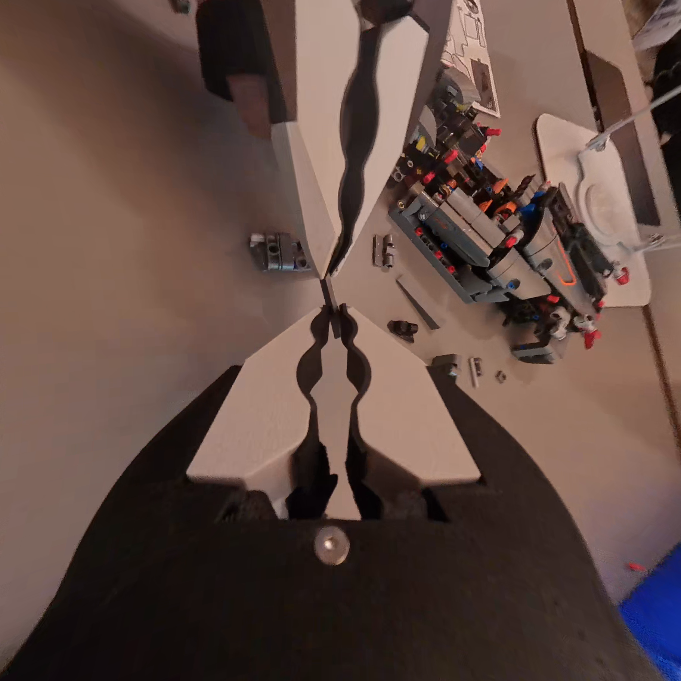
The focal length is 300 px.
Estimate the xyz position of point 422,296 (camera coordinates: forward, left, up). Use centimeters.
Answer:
(23.0, -6.2, 3.3)

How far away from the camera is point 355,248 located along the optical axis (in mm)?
218

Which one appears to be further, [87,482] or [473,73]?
[473,73]

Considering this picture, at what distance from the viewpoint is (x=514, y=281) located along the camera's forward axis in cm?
22.2

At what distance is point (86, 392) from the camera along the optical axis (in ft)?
0.470

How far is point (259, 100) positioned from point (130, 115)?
10.5 cm

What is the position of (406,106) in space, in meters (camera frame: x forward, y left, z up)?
(0.127, -0.028, 0.099)

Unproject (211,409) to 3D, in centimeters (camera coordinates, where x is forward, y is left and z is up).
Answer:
(7.8, 3.4, -1.8)

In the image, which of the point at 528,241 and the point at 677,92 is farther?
the point at 677,92

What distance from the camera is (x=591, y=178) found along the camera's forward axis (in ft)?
1.181

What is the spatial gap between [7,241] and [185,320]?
0.275 ft

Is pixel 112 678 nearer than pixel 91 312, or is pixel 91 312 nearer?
pixel 112 678

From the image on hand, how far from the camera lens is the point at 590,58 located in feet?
1.383

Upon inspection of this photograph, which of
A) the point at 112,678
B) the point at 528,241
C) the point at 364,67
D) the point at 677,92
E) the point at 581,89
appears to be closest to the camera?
the point at 112,678

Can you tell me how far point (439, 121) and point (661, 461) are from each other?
0.422m

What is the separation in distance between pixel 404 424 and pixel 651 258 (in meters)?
0.531

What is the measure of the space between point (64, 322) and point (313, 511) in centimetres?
16.4

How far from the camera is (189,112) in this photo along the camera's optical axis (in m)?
0.182

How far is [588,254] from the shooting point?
9.26 inches

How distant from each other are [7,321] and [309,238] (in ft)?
0.469

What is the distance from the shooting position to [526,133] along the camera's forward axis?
1.083 feet

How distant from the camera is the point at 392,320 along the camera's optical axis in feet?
0.726

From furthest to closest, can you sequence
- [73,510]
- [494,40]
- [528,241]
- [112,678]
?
[494,40] > [528,241] > [73,510] > [112,678]
